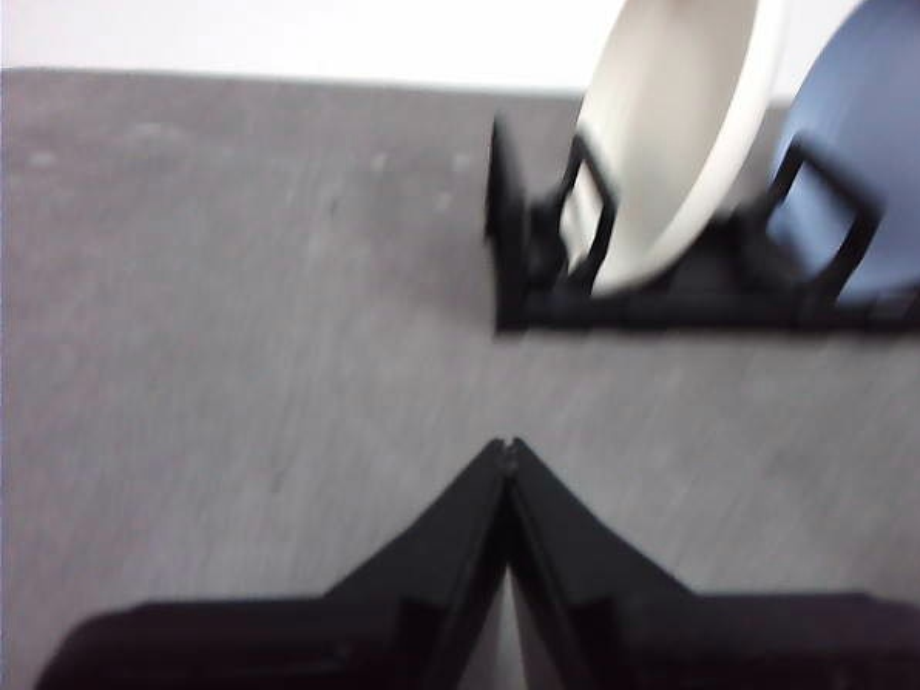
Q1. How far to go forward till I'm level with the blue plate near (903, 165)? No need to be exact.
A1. Roughly 32 centimetres.

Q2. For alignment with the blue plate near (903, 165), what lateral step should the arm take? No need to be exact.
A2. 23 centimetres to the right.

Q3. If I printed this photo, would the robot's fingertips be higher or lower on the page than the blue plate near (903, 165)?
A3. Lower.

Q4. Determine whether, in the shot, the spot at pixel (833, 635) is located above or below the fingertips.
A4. Below.

